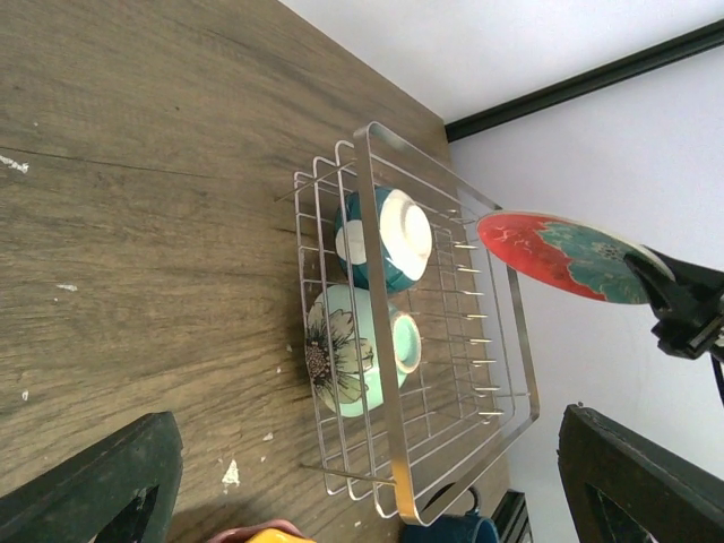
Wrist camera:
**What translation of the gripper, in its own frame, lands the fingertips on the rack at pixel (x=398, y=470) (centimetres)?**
2.1 centimeters right, 17.8 centimeters down and 14.8 centimeters forward from the fingertips.

